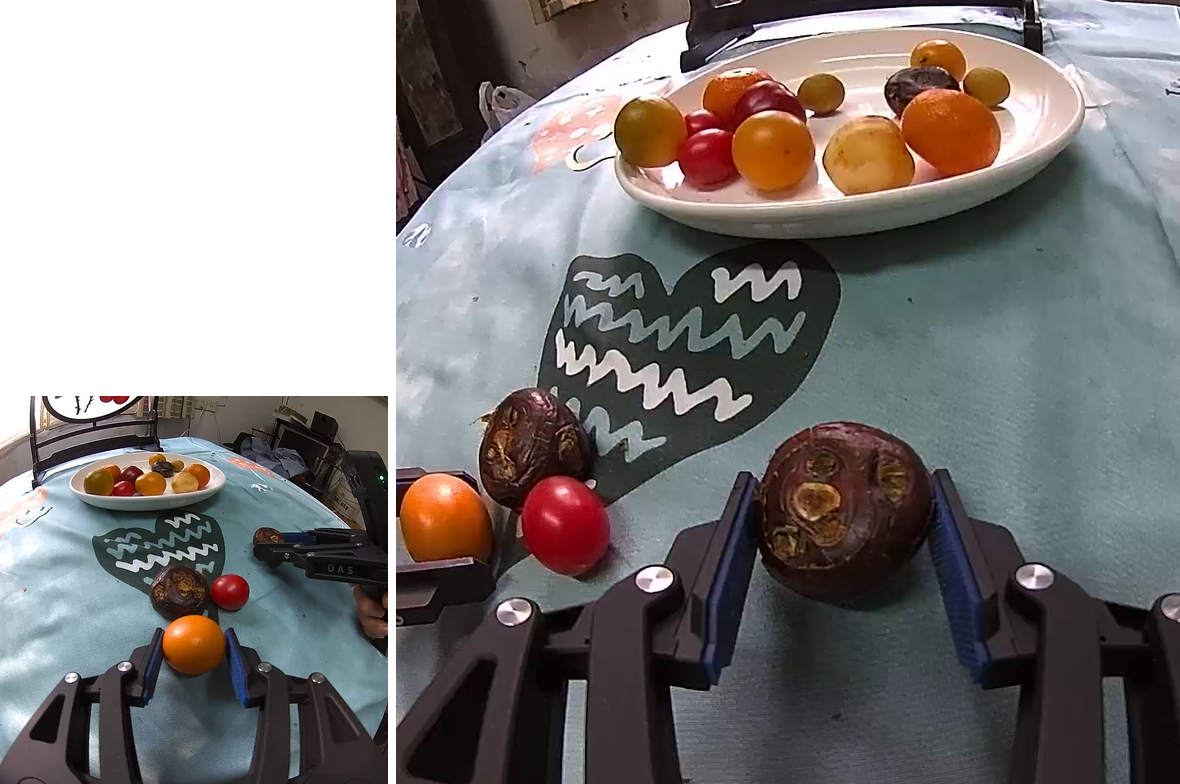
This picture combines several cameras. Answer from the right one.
Operator: How far is the plate @ column 1062, row 100 away from the light blue patterned cloth @ column 1095, row 357? Round it. Say it as you would aloud.
Robot: Six inches
Operator: Which is nearer to the camera, would you say: the light blue patterned cloth @ column 1095, row 357 or the plate @ column 1062, row 100?
Robot: The light blue patterned cloth
Operator: Which has more distance from the camera: the spot at pixel column 1092, row 552 or the spot at pixel column 1034, row 427?
Robot: The spot at pixel column 1034, row 427
Operator: Give the depth of the spot at pixel column 693, row 147 relative to the camera. Round it. Say it as you would aloud.
Robot: Nine inches
Operator: How far does the camera sit from the spot at pixel column 733, row 406? Round it. Say it as you would aloud.
Robot: Seven inches
Operator: the depth at the spot at pixel column 574, row 418? Round it. Say it as you would aloud.
Robot: Seven inches
Operator: Range to the spot at pixel column 1091, row 165? Round it. Say it as you would aloud.
Robot: Seven inches
